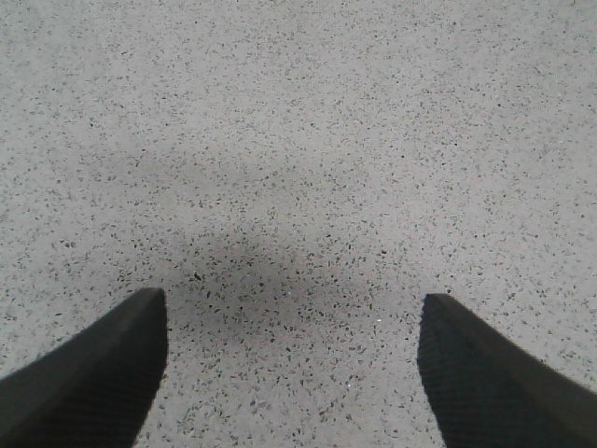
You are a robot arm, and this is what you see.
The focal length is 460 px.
1. checking depth order, the spot at (34, 133) or the spot at (85, 363) nearer the camera?
the spot at (85, 363)
2. Checking: how far is the spot at (37, 119) from my camera right now?
13.2 in
3. Is it the spot at (454, 24) or the spot at (369, 205) that's closer to the camera?
the spot at (369, 205)
4. Could you estimate how far the spot at (490, 105) is from the camera?
13.8 in
5. Distance of the spot at (258, 203) from the lens?
12.2 in
6. Taking depth into account, what's the distance between the spot at (34, 133) and the spot at (369, 205)?
9.5 in
